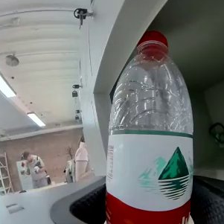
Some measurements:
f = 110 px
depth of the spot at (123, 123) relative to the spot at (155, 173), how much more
0.8 in
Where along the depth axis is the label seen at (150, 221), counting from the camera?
2.0 in
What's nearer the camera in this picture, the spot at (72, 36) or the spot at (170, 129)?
The spot at (170, 129)
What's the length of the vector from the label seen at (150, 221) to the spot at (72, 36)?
73.6 in
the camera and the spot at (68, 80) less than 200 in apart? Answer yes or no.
Yes
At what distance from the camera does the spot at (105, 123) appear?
7.0 in
